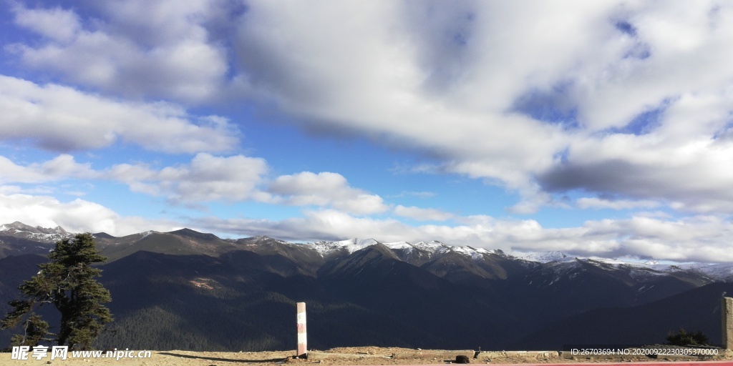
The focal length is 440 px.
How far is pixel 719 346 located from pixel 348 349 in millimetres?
18318

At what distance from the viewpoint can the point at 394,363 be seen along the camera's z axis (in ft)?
52.9

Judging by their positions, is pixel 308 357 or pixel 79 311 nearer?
pixel 308 357

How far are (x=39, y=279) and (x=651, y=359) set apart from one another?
31965 mm

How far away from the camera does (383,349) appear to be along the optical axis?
70.9 ft

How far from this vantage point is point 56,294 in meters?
27.5

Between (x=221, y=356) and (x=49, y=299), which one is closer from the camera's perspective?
(x=221, y=356)

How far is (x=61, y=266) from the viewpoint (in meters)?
27.6

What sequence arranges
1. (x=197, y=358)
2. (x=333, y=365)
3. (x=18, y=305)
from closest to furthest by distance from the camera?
(x=333, y=365), (x=197, y=358), (x=18, y=305)

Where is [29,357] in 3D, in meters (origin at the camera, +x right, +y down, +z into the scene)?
(-13.86, 7.20, 18.11)

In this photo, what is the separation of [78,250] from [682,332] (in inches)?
1910

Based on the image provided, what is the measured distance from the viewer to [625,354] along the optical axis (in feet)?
62.7

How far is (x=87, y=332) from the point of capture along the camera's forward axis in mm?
27438

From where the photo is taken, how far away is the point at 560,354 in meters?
18.7

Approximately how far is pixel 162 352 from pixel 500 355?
51.0 ft

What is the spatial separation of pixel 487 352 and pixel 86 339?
24.2 meters

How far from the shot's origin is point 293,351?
70.2ft

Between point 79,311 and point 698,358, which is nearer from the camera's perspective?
point 698,358

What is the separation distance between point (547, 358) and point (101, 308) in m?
26.8

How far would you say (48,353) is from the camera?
62.8ft

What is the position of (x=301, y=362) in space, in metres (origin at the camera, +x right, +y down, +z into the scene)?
(-2.45, 6.79, 16.66)

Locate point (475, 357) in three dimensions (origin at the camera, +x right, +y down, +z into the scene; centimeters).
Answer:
(441, 705, 1780)

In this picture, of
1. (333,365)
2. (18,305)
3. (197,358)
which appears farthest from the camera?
(18,305)
